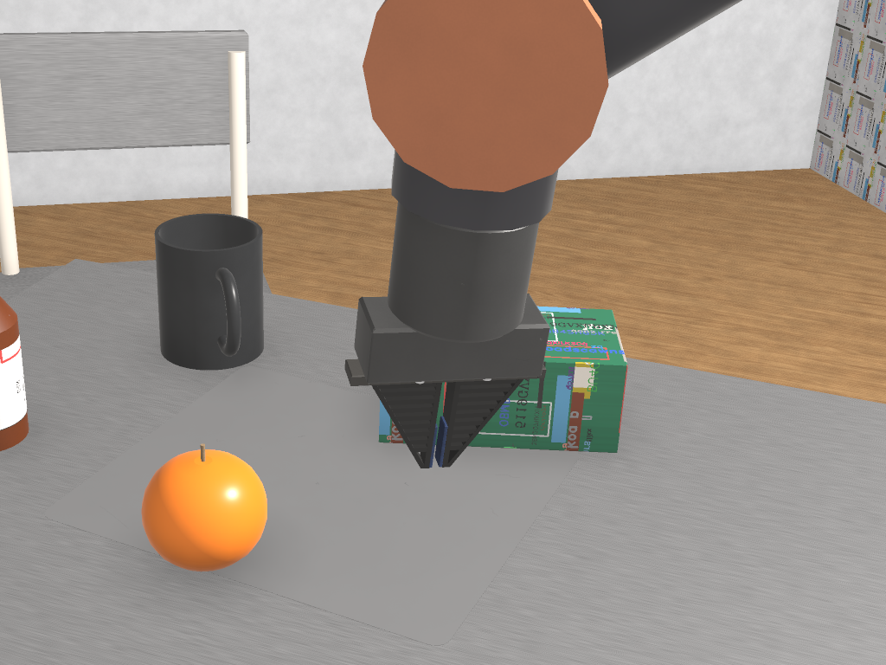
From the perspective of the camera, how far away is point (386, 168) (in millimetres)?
3978

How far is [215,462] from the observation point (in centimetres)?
70.9

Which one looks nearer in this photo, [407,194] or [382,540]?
[407,194]

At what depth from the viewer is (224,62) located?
2.07 m

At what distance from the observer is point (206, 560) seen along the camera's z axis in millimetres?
699

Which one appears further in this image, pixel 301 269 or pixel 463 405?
pixel 301 269

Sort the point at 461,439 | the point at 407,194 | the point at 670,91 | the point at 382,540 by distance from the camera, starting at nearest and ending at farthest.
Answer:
the point at 407,194 → the point at 461,439 → the point at 382,540 → the point at 670,91

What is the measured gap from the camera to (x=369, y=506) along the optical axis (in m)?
0.79

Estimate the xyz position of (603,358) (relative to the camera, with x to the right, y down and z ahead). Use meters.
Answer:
(0.106, 0.017, 0.845)

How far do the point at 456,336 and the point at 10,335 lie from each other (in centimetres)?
36.0

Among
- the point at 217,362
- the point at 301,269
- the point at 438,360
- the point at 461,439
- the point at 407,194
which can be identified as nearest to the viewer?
the point at 407,194

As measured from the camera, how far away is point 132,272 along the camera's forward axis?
110.8 cm

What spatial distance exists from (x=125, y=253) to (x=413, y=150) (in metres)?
3.03

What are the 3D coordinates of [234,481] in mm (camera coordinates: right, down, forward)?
(-115, 82, 702)

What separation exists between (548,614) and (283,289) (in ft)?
8.55

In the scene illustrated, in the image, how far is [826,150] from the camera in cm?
431.1

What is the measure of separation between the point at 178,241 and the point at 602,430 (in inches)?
13.95

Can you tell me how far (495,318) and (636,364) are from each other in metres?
0.43

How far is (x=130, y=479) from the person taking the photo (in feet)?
2.65

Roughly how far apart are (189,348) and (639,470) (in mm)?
340

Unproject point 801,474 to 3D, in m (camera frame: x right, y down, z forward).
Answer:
(0.239, 0.095, 0.853)

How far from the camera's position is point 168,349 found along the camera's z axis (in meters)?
0.95

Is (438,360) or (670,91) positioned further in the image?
(670,91)
